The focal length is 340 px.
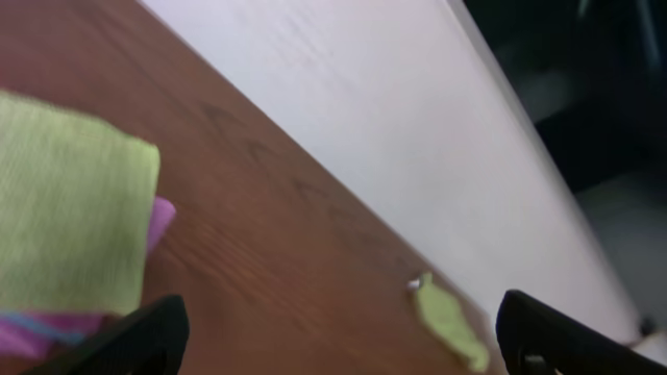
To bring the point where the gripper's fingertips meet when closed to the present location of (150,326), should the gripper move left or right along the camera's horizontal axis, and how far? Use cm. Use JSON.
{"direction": "left", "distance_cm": 4.3}

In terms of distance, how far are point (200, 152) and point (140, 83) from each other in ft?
0.384

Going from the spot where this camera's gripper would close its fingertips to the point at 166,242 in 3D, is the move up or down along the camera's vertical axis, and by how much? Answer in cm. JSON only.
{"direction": "down", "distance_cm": 2.7}

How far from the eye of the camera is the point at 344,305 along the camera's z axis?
580mm

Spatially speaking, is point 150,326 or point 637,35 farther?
point 637,35

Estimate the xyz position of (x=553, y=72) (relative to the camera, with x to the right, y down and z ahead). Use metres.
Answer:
(0.419, -0.224, 0.645)

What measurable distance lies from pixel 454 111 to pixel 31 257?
0.658 m

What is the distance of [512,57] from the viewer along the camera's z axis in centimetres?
62.3

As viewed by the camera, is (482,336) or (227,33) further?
(482,336)

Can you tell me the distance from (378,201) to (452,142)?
0.730 feet

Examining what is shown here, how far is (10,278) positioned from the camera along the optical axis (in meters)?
0.194

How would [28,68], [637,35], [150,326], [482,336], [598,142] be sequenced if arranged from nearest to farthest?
[150,326]
[28,68]
[637,35]
[598,142]
[482,336]

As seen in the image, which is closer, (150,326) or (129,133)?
(150,326)

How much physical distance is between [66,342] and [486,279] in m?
1.067

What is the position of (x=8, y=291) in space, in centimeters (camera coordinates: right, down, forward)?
(-18.8, 5.9, 19.3)

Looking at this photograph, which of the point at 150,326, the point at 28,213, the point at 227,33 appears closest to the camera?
the point at 150,326

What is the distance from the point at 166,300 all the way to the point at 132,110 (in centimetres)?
41.5

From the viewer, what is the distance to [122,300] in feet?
0.793

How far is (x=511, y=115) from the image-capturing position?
0.676 meters

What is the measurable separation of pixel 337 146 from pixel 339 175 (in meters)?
0.079

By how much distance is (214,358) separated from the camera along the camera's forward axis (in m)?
0.368

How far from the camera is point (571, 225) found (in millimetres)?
897

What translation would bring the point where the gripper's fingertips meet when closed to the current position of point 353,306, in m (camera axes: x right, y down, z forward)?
(0.032, 0.176, 0.506)

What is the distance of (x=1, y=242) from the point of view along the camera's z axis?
0.195 metres

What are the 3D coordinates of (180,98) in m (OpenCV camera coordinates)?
(-0.228, -0.132, 0.494)

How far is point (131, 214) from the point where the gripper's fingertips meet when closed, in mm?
223

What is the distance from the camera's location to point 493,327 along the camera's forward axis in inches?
45.34
